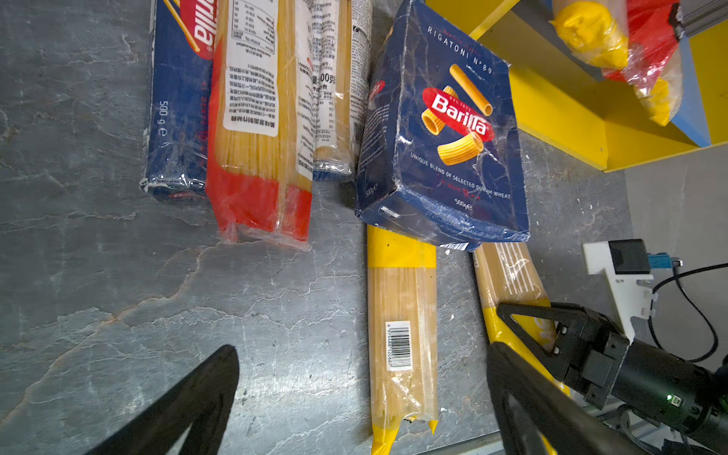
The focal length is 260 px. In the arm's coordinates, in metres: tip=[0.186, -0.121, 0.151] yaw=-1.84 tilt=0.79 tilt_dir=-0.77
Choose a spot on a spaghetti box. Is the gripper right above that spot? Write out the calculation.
Spaghetti box: at (441, 171)
Where the gripper would land: (286, 311)
Offset right in the picture: about 0.101 m
Offset up in the picture: about 0.107 m
Picture right, in the arm's axes = (cos(yaw), sin(yaw)) = (cos(-1.84), sin(-1.84)) = (-0.266, -0.964)
Picture up, in the arm's axes = (-sin(yaw), cos(yaw)) = (0.964, -0.266)
Move = offset right * picture right + offset up * picture up = 0.101 * (-0.266, -0.964) + 0.107 * (0.964, -0.266) = (0.076, -0.126) m
Target = tip + move = (0.186, -0.121) + (0.076, -0.126) = (0.262, -0.247) m
Length of the move = sqrt(0.076^2 + (-0.126)^2) = 0.147 m
Lined up (within 0.02 m)? 0.147 >= 0.02, so no
